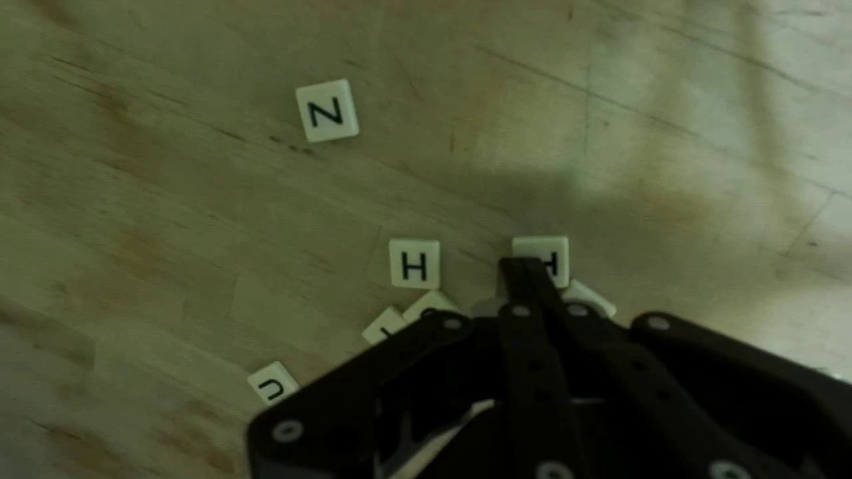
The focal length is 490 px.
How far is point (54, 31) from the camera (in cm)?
18.5
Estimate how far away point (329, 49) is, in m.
0.164
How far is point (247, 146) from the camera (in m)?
0.184
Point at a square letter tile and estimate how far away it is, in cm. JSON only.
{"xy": [327, 105], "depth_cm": 16.6}
